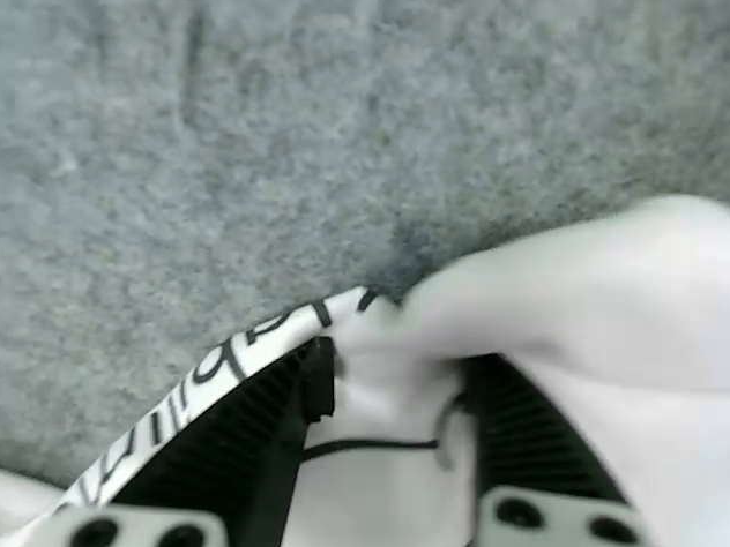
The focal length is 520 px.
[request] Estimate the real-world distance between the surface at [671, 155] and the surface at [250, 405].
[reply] 99 millimetres
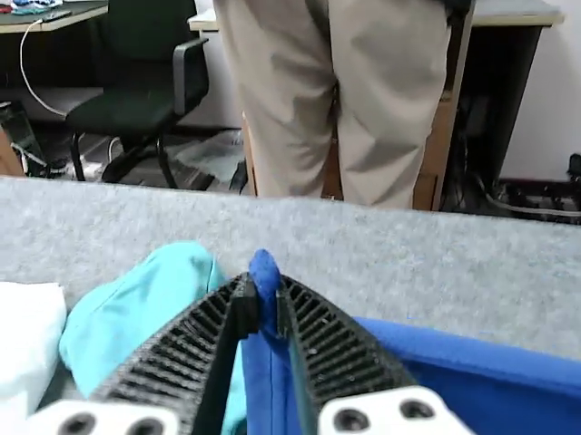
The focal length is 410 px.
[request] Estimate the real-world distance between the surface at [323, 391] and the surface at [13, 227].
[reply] 482 millimetres
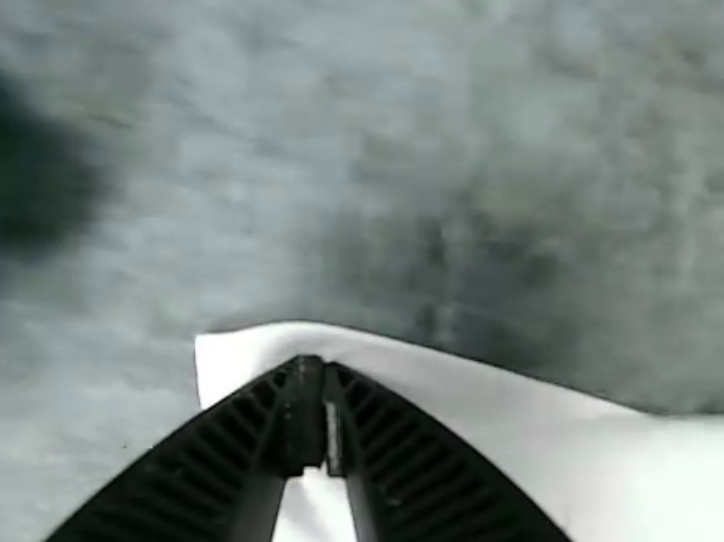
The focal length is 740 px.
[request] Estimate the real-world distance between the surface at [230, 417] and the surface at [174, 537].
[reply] 25 millimetres
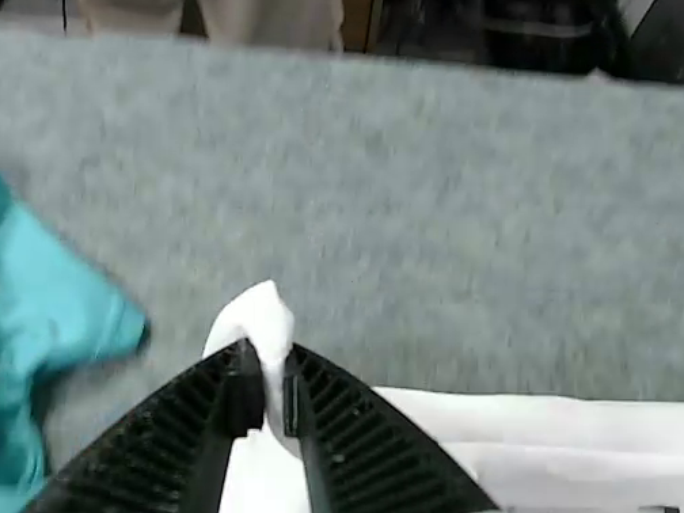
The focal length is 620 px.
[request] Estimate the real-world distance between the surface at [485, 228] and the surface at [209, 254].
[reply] 130 millimetres
